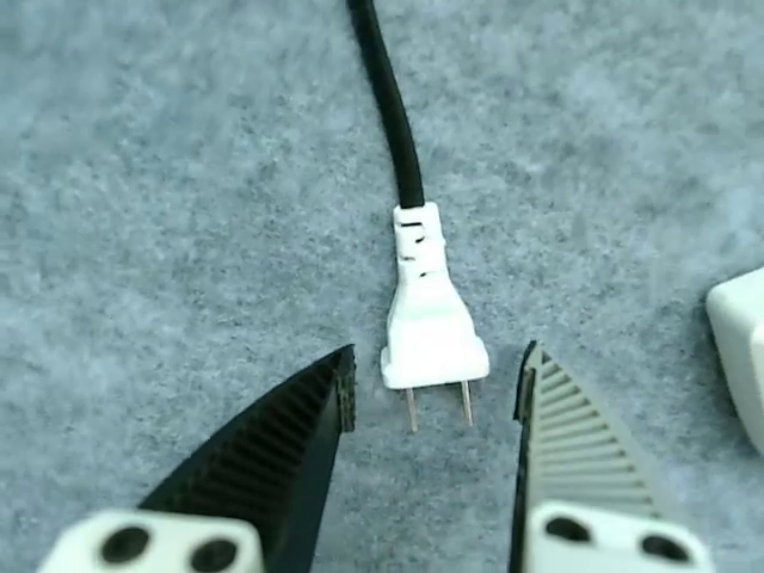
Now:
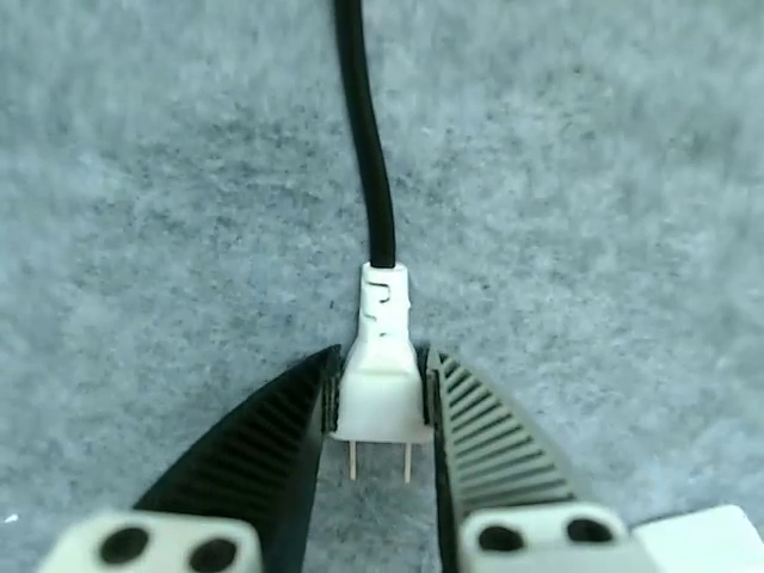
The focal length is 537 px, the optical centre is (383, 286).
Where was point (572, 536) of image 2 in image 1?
on the gripper
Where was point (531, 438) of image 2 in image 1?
on the gripper
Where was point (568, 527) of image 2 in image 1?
on the gripper
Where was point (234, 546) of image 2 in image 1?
on the gripper
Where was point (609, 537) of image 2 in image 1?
on the gripper
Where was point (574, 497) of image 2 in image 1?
on the gripper
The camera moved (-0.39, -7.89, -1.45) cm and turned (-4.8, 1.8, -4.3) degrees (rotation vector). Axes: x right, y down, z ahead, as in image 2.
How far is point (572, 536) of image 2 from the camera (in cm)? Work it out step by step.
Same point in image 1: it moves with the camera, so can't triangulate
Depth ≈ 7.8 cm
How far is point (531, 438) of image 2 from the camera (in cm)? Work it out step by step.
Same point in image 1: it moves with the camera, so can't triangulate
Depth ≈ 9.8 cm
